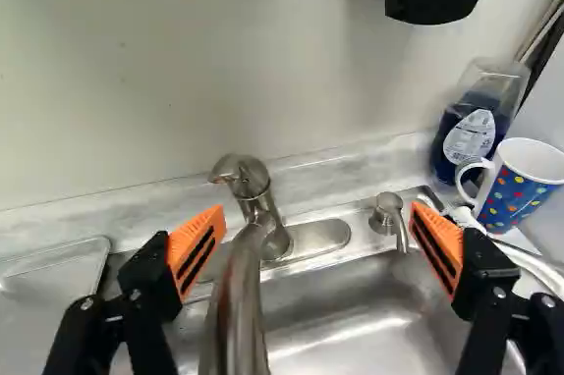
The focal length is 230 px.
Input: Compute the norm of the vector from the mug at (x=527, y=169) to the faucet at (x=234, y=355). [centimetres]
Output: approx 38.5cm
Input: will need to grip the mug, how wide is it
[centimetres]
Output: 9.4cm or so.
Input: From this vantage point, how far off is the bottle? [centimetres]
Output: The camera is 33.5cm from the bottle.
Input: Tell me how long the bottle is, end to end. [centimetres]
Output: I make the bottle about 20.7cm.
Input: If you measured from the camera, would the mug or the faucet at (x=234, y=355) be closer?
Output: The faucet, I think.
